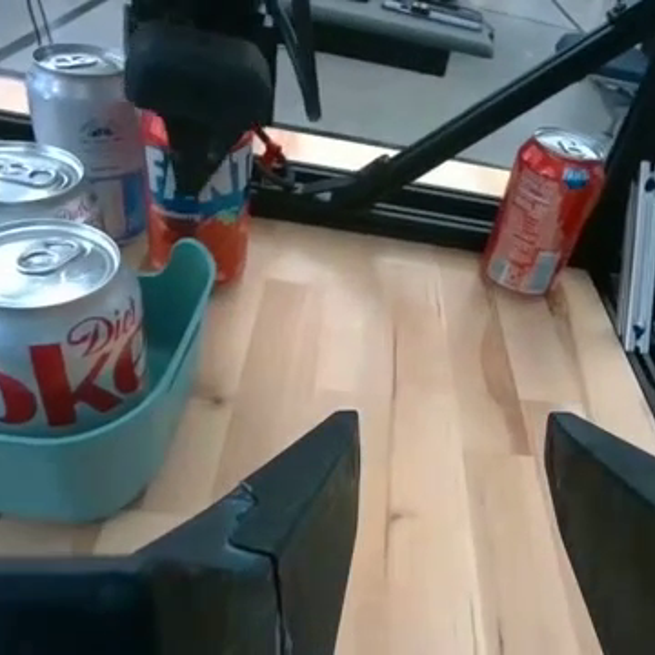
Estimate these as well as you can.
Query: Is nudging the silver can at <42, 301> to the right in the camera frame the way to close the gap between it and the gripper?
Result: yes
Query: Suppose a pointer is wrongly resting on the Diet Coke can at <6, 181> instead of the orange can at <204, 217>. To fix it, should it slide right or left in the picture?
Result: right
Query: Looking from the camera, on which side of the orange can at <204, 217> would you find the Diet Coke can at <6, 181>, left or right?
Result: left
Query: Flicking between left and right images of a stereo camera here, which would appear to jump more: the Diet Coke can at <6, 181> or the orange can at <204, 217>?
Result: the Diet Coke can
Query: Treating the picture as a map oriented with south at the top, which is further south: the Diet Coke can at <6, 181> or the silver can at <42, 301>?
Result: the Diet Coke can
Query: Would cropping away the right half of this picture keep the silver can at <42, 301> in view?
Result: yes
